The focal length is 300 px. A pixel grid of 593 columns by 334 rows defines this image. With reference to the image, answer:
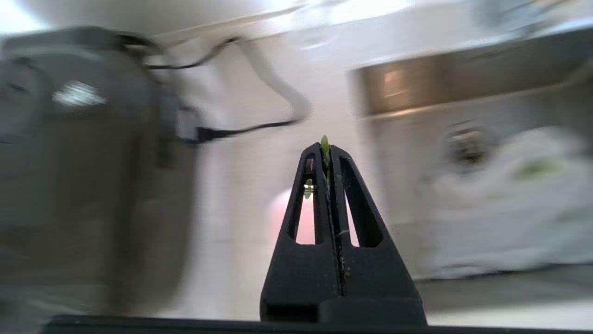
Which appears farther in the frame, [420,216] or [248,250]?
[420,216]

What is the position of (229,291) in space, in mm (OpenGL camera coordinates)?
(-104, -187, -452)

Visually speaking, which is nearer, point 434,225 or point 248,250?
point 248,250

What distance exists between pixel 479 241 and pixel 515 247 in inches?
2.61

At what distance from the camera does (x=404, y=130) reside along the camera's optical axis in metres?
0.69

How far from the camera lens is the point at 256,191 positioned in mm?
481

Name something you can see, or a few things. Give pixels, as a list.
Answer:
- bowl (306, 224)

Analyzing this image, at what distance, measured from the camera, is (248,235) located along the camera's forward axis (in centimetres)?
46.6

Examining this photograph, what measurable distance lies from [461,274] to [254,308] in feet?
1.36

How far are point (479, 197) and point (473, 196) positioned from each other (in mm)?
14

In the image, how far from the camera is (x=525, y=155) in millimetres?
628

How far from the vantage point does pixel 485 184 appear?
619 millimetres

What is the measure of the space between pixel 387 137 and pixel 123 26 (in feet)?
1.87

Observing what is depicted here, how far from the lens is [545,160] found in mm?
618

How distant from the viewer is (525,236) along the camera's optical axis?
59.2 cm

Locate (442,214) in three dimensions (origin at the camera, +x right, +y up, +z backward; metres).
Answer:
(0.310, -0.100, -0.640)

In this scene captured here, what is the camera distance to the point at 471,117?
68.1 centimetres

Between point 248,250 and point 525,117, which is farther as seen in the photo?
point 525,117
